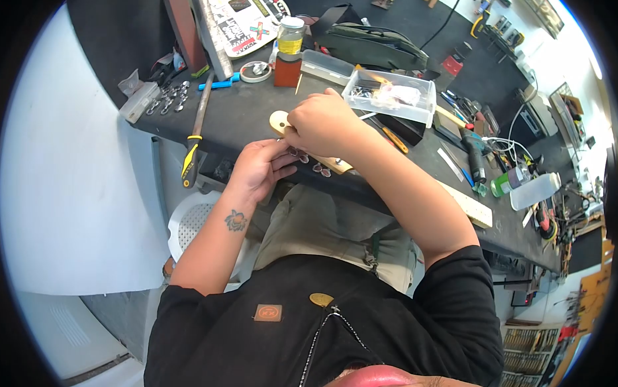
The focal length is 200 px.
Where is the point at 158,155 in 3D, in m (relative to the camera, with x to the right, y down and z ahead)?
(-0.537, -0.135, 0.570)

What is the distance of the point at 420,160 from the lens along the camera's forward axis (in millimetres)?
468

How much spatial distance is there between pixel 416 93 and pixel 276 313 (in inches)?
21.87

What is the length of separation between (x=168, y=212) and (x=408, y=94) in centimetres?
96.8

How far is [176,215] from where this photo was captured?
0.623 metres

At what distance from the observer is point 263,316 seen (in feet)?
0.743

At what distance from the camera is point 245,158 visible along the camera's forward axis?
0.326m

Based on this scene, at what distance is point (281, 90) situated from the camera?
0.462 meters

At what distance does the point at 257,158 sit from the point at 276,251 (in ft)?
0.984

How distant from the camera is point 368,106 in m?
0.462

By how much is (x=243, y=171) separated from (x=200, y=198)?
17.29 inches

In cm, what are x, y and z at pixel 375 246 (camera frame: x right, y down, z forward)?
(20.4, 16.3, 58.7)

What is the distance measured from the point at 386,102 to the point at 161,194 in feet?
2.751

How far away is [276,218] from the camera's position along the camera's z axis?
23.72 inches

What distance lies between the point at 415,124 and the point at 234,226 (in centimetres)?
47.0

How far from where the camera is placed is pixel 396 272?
1.742ft

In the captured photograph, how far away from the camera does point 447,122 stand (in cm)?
49.4

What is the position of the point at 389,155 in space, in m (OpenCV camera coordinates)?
(0.114, -0.053, 0.269)
